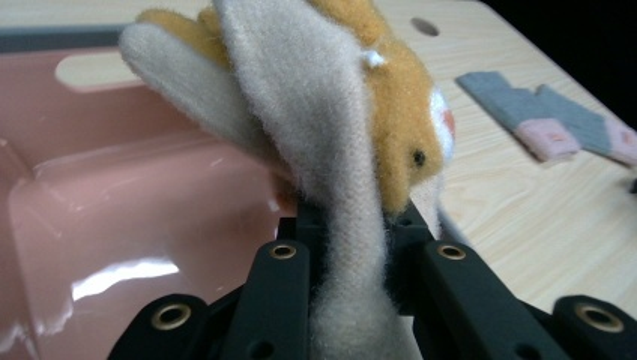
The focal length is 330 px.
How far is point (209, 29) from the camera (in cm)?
10.6
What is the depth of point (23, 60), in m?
0.156
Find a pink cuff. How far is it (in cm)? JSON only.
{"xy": [543, 134], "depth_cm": 38.7}
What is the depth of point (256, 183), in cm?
24.8
